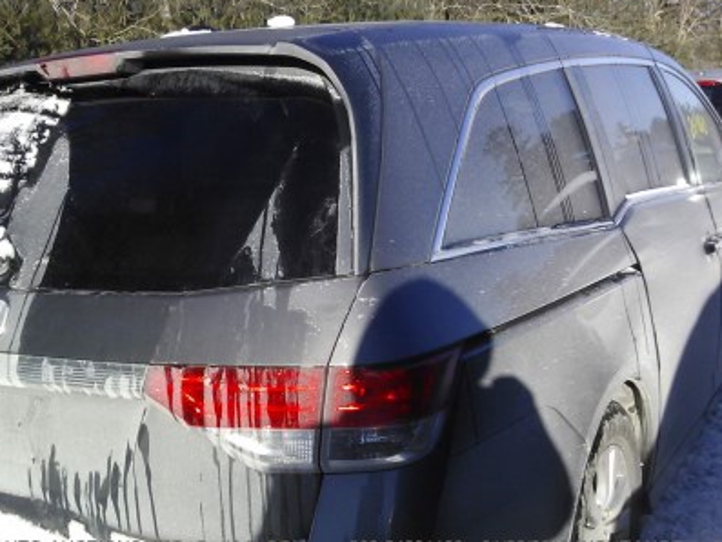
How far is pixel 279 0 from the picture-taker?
1062 centimetres

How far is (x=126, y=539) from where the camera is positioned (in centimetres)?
193

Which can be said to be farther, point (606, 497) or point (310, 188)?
point (606, 497)

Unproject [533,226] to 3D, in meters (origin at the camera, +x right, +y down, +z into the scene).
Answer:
(0.46, -0.12, 2.44)

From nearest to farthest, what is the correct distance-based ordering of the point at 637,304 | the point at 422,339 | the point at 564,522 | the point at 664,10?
1. the point at 422,339
2. the point at 564,522
3. the point at 637,304
4. the point at 664,10

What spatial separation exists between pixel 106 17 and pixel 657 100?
663cm

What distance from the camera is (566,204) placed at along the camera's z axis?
2.65 meters

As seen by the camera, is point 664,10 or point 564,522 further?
point 664,10

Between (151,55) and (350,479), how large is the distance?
108cm

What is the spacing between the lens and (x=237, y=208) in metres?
1.96

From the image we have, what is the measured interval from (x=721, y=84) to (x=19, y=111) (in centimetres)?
705

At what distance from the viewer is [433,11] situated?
484 inches

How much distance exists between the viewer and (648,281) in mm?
2934

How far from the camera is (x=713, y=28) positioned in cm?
3163

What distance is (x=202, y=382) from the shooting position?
179cm

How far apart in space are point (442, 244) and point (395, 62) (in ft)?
1.46

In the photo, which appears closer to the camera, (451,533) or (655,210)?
(451,533)

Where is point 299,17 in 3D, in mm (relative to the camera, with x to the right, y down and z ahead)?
(-762, -3096, 11293)

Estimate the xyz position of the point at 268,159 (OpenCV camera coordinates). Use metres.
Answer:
(-0.20, -0.24, 1.98)

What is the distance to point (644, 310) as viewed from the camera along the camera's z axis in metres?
2.86

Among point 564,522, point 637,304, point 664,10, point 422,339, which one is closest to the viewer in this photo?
point 422,339

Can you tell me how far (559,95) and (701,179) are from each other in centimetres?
147

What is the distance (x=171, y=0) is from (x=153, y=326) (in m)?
8.65
